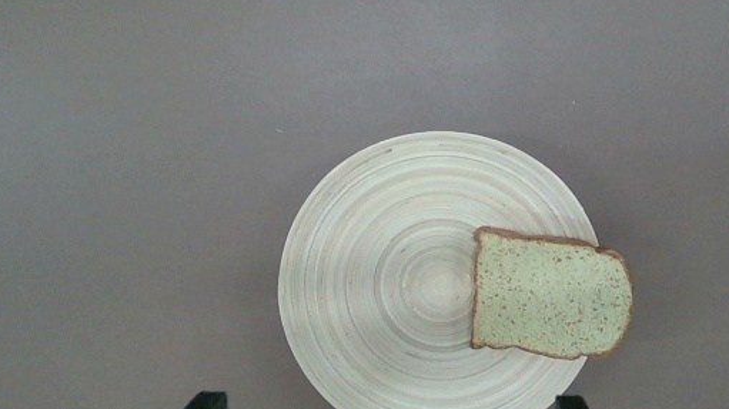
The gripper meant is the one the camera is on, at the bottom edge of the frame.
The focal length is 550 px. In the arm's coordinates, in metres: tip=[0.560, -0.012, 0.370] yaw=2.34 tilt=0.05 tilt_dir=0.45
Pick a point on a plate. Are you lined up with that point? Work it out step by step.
Plate: pixel (377, 261)
Where the gripper would land: (423, 210)
Offset right in the picture ≈ -0.045 m
Offset up in the picture ≈ -0.050 m
Picture right, in the arm's axes = (cos(yaw), sin(yaw)) = (cos(2.34), sin(2.34)) = (-0.696, 0.718)
Picture up, in the arm's axes = (-sin(yaw), cos(yaw)) = (-0.718, -0.696)
Move = offset right × picture right + offset up × picture up = -0.045 × (-0.696, 0.718) + (-0.050) × (-0.718, -0.696) = (0.067, 0.002) m
Goal = tip + move = (0.560, -0.012) + (0.067, 0.002) = (0.627, -0.010) m
Length of the move = √(0.067² + 0.002²) = 0.067 m
Lined up (within 0.02 m)? 0.067 ≥ 0.02, so no
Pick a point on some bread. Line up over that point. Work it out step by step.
Bread: pixel (552, 294)
Where the gripper would land: (423, 210)
Offset right in the picture ≈ 0.116 m
Offset up in the picture ≈ -0.075 m
Picture right, in the arm's axes = (cos(yaw), sin(yaw)) = (cos(2.34), sin(2.34)) = (-0.696, 0.718)
Picture up, in the arm's axes = (-sin(yaw), cos(yaw)) = (-0.718, -0.696)
Move = offset right × picture right + offset up × picture up = 0.116 × (-0.696, 0.718) + (-0.075) × (-0.718, -0.696) = (-0.027, 0.135) m
Goal = tip + move = (0.560, -0.012) + (-0.027, 0.135) = (0.533, 0.123) m
Length of the move = √((-0.027)² + 0.135²) = 0.138 m
Lined up before the move (within 0.02 m)? 0.138 ≥ 0.02, so no
